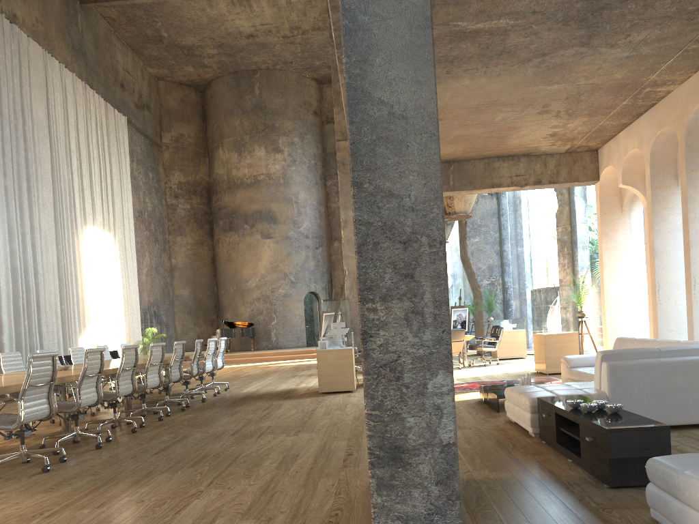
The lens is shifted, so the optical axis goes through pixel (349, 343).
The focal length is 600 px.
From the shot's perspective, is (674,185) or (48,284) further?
(48,284)

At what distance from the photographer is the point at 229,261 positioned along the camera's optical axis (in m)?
24.8

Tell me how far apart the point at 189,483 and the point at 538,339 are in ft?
26.4

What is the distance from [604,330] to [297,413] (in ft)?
19.8

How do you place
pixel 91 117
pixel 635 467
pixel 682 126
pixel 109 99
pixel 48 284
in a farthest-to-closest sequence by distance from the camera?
pixel 109 99, pixel 91 117, pixel 48 284, pixel 682 126, pixel 635 467

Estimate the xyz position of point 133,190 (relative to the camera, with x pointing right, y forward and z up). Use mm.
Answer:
(-7605, 21118, 5367)

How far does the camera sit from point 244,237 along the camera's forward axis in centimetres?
2428

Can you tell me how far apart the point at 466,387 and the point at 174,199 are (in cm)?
1888

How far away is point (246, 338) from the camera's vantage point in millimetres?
24497

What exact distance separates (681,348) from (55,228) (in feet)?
49.1

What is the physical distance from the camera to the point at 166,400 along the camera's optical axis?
8.89 meters

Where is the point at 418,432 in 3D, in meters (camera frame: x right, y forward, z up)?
(0.34, 2.97, -0.44)

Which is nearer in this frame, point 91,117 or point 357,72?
point 357,72

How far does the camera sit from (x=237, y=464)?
496 cm

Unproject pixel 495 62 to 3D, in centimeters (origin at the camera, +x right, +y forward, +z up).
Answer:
(160, 654, 306)

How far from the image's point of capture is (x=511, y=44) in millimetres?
6136

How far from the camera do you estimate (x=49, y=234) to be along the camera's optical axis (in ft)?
49.6

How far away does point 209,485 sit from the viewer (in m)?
4.32

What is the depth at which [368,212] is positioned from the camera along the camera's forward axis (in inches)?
116

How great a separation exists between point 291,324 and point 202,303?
407cm

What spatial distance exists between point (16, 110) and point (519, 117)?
11770 mm

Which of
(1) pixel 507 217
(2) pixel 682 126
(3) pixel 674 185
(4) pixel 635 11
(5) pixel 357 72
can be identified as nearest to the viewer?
(5) pixel 357 72
